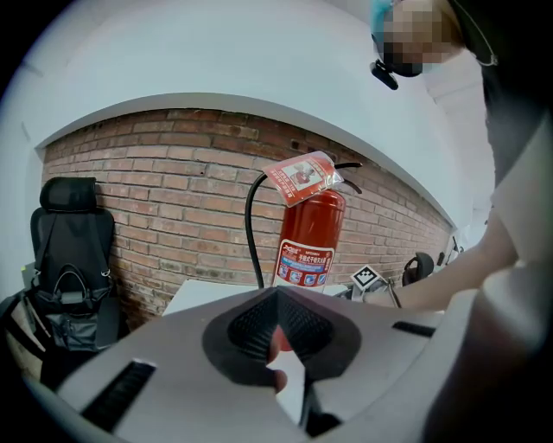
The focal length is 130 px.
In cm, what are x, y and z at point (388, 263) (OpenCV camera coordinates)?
(81.8, 29.5, 75.1)

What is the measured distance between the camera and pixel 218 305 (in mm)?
73

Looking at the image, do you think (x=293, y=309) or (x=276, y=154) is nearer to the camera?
(x=293, y=309)

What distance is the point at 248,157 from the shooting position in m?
0.47

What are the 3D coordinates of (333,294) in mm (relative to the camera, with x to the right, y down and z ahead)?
(281, 352, 563)

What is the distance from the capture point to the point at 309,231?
229 mm

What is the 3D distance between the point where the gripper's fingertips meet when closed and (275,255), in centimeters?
45.1

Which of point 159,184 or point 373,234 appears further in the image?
point 373,234

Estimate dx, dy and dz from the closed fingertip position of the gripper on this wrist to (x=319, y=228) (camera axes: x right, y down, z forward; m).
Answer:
(0.070, -0.043, 0.117)

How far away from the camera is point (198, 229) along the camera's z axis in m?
0.47

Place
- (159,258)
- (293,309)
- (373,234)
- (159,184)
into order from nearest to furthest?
(293,309) → (159,184) → (159,258) → (373,234)

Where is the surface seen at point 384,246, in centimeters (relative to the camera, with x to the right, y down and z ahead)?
(71.2, 15.3, 70.7)

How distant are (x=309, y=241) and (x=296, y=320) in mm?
161

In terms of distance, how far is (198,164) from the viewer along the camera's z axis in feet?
1.43

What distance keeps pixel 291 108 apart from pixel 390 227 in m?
0.88

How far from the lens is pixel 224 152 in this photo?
0.45 meters

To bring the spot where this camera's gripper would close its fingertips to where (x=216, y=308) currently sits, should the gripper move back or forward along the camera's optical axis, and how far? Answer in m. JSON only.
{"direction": "back", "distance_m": 0.040}

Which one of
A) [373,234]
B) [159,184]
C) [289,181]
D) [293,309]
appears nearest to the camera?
[293,309]

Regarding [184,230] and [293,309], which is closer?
[293,309]

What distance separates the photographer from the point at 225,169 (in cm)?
46.1

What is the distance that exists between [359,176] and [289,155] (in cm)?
39.3

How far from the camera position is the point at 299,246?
0.23 m

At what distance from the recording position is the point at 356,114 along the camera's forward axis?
37.7 cm

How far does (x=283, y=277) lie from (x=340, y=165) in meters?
0.27

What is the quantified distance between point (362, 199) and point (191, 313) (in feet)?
2.53

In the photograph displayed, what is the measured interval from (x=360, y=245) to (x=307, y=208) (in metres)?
0.62

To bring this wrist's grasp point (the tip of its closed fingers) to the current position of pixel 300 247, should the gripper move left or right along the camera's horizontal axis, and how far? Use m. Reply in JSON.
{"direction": "right", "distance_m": 0.037}
